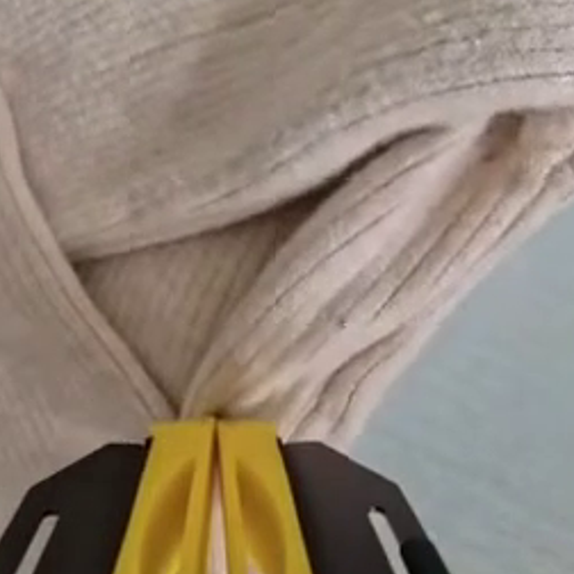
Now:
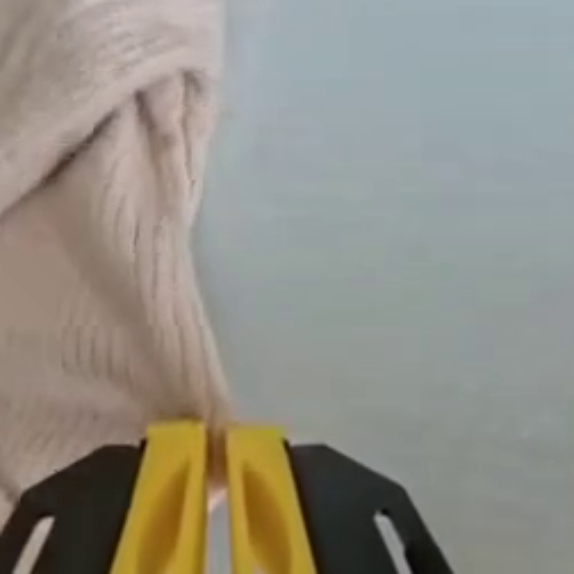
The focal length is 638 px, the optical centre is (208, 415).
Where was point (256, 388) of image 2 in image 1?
[570, 497]
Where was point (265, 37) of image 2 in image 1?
out of view
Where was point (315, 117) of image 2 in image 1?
out of view
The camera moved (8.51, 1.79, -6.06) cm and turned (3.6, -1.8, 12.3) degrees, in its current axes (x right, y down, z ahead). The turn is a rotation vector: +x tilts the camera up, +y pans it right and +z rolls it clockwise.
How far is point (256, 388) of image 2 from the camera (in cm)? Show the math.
Match in image 1: (570, 497)
Lens distortion: too large to triangulate
Estimated depth ≈ 20.4 cm
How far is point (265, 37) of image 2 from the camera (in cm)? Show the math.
Match in image 1: out of view, so can't triangulate
Estimated depth ≈ 18.4 cm
